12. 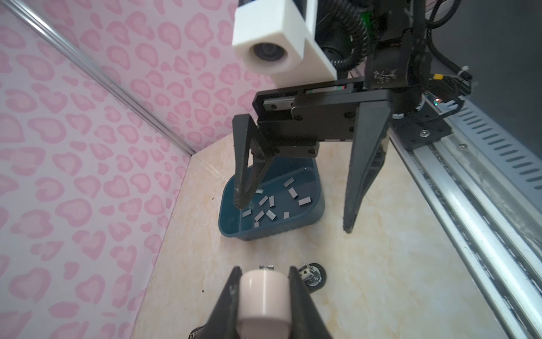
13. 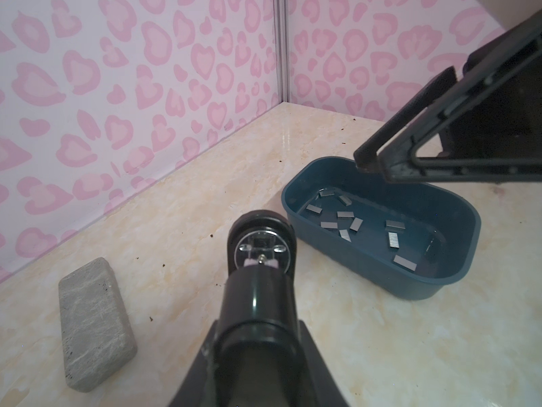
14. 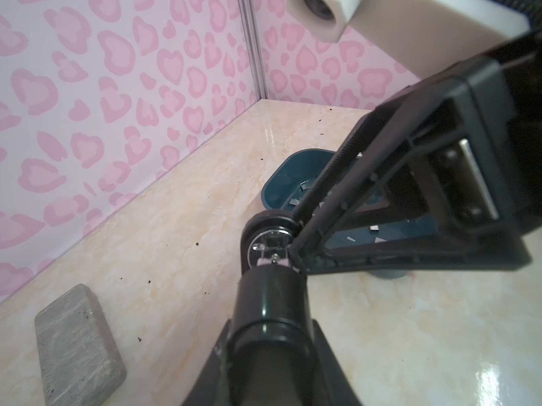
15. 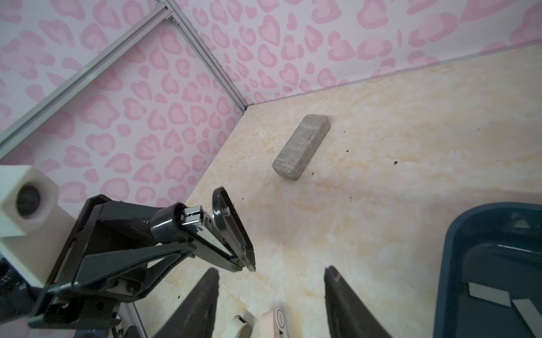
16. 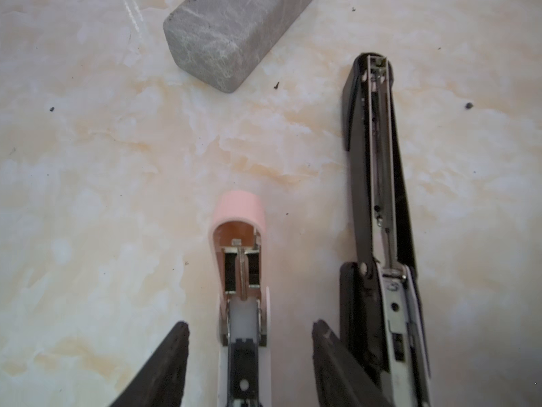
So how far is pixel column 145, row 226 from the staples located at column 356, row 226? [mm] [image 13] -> Straight-line distance, pixel column 145, row 226 to the staples located at column 356, row 226: 390 mm.
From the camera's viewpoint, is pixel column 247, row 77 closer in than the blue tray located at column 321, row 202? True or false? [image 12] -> False.
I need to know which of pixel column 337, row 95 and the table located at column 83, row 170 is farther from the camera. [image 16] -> When pixel column 337, row 95 and the table located at column 83, row 170 are compared by camera distance, the farther is pixel column 337, row 95.
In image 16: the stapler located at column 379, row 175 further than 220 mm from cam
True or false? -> False.
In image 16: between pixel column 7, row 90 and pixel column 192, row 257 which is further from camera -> Given pixel column 7, row 90 and pixel column 192, row 257, the farther one from the lens is pixel column 7, row 90.
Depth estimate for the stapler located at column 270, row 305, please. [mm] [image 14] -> The distance between the lens and the stapler located at column 270, row 305 is 70 mm.
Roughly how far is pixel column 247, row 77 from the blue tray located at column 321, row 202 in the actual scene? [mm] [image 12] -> The vector from pixel column 247, row 77 to the blue tray located at column 321, row 202 has a length of 528 mm.
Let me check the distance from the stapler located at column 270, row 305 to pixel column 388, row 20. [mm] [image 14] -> Straight-line distance, the stapler located at column 270, row 305 to pixel column 388, row 20: 116 mm.
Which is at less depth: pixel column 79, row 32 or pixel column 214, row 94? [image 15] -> For pixel column 79, row 32 versus pixel column 214, row 94, closer to the camera is pixel column 79, row 32.
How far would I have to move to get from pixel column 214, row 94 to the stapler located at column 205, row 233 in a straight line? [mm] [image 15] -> The estimated distance from the stapler located at column 205, row 233 to pixel column 214, row 94 is 722 mm.
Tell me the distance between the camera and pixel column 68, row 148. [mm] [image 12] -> The camera's distance to pixel column 68, row 148 comes out to 540 mm.
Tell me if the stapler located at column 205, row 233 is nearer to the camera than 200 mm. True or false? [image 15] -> True.
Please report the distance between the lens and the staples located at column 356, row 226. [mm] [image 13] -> The scene depth at the staples located at column 356, row 226 is 386 mm.
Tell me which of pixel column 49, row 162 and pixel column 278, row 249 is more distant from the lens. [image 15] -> Between pixel column 49, row 162 and pixel column 278, row 249, the one lying at greater depth is pixel column 49, row 162.
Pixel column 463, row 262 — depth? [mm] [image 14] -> Relative to the camera, pixel column 463, row 262 sits at a depth of 83 mm.
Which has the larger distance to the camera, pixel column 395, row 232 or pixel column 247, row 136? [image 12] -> Ranking pixel column 395, row 232 and pixel column 247, row 136 by depth, the farther comes out as pixel column 395, row 232.
